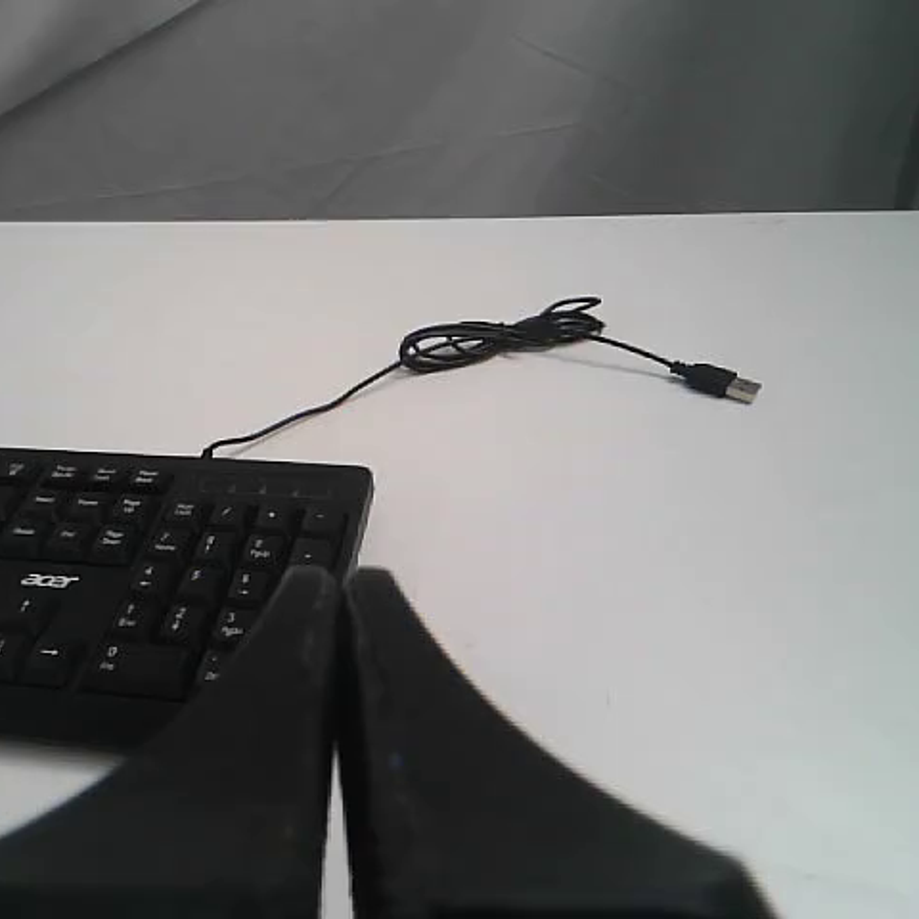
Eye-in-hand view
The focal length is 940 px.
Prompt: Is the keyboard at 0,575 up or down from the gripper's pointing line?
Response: Go down.

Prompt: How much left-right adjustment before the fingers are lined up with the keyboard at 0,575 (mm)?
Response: From here, 126 millimetres to the left.

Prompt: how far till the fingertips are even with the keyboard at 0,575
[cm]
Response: Still 22.8 centimetres.

